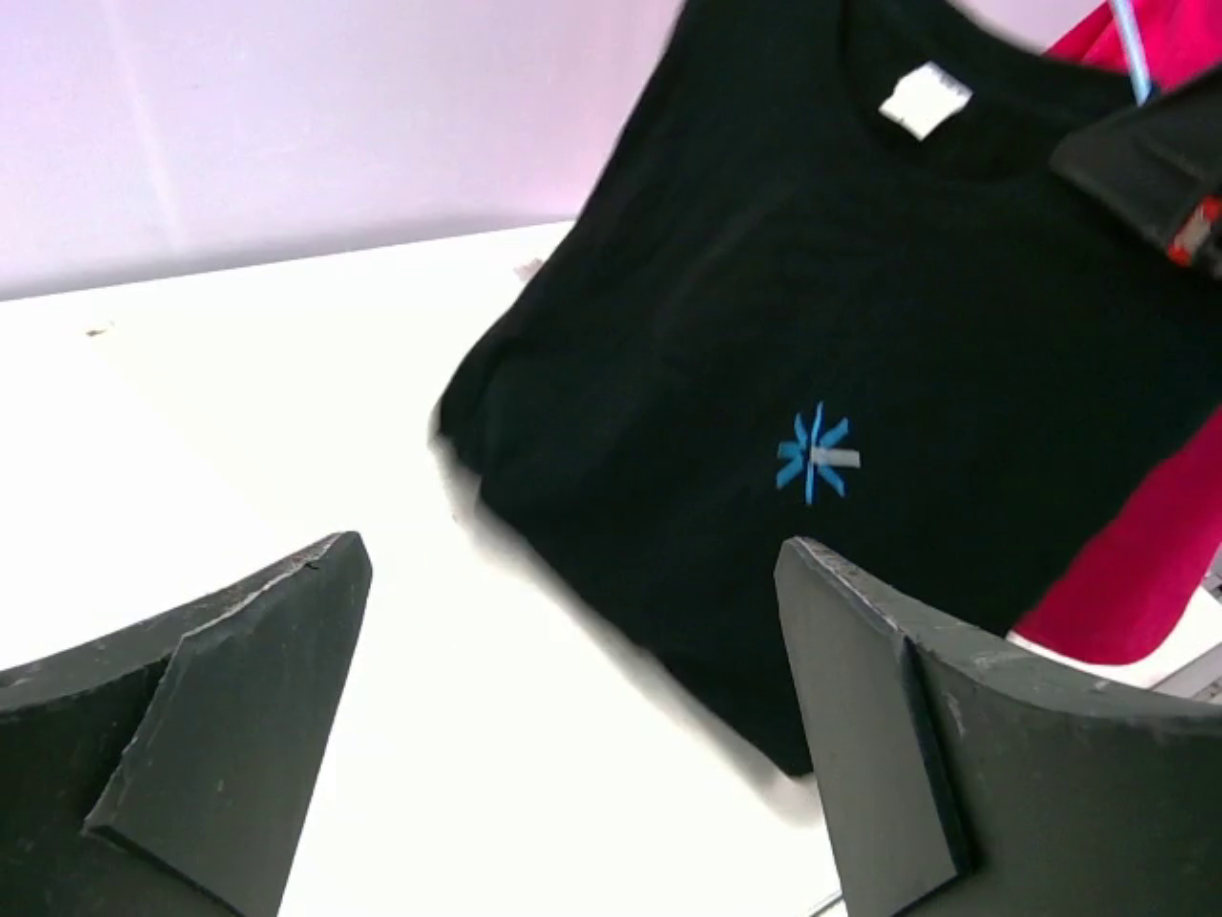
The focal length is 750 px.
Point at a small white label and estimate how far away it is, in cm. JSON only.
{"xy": [927, 96], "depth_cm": 36.8}
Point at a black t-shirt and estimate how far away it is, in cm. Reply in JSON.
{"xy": [829, 325], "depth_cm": 40.8}
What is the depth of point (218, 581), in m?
0.528
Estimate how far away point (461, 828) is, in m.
0.457
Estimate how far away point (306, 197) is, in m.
0.724
